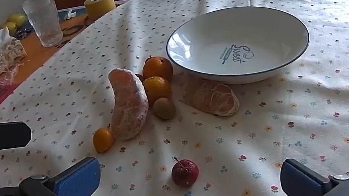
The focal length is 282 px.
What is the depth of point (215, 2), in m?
0.592
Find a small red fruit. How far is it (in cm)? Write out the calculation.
Pixel: (184, 172)
Edge pixels: (178, 185), (191, 160)
Span in pixels = sqrt((191 - 178)**2 + (185 - 160)**2) = 28 px
Actual span ~ 2.7 cm
Depth = focal length * actual span / span in pixels = 282 * 2.7 / 28 = 27.2 cm
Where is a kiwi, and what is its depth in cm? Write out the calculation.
Pixel: (164, 107)
Edge pixels: (153, 103), (175, 114)
Span in pixels = sqrt((175 - 153)**2 + (114 - 103)**2) = 25 px
Actual span ~ 2.9 cm
Depth = focal length * actual span / span in pixels = 282 * 2.9 / 25 = 32.7 cm
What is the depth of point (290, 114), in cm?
30.3
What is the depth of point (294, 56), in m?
0.338
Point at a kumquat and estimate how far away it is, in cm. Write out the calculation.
Pixel: (103, 140)
Edge pixels: (99, 128), (107, 151)
Span in pixels = sqrt((107 - 99)**2 + (151 - 128)**2) = 24 px
Actual span ~ 2.8 cm
Depth = focal length * actual span / span in pixels = 282 * 2.8 / 24 = 32.9 cm
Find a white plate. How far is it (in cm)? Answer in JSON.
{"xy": [187, 30], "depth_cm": 44.9}
